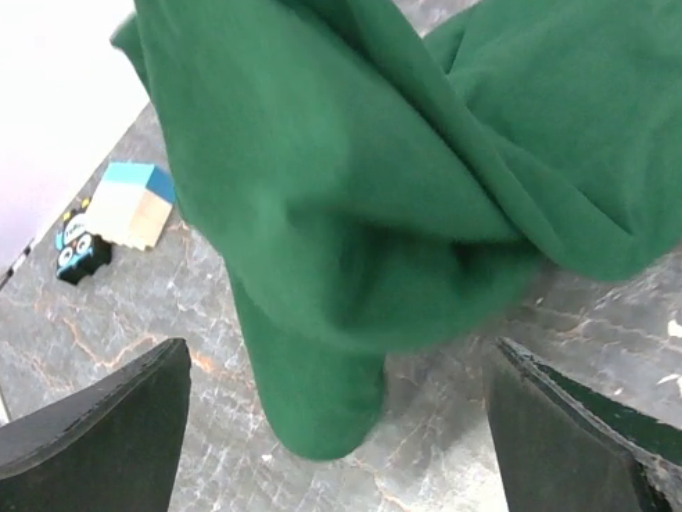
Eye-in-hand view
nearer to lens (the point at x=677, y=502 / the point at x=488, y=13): the point at x=677, y=502
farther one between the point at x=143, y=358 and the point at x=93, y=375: the point at x=93, y=375
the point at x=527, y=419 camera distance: 4.4 in
